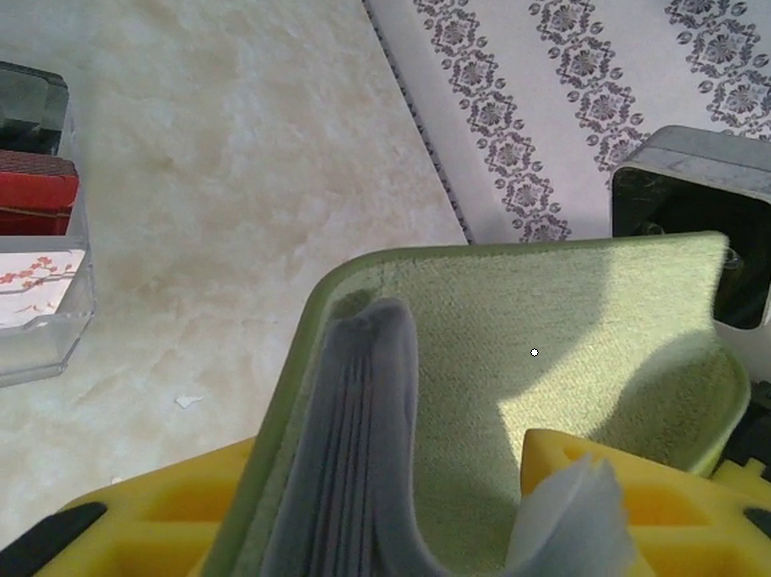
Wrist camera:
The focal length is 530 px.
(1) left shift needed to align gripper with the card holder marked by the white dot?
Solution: No.
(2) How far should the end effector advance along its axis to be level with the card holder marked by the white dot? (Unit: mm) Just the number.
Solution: 24
